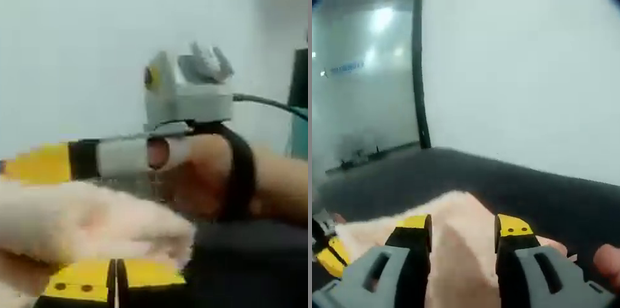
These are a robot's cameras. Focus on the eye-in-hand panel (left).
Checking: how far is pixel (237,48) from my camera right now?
The depth is 159.2 centimetres.

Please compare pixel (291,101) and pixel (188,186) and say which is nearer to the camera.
Pixel (188,186) is closer.

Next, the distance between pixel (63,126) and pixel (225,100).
Just about 50.2 centimetres.

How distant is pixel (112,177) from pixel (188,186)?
Looks like 7.2 centimetres.

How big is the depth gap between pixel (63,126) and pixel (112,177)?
Estimated 43.9 centimetres.

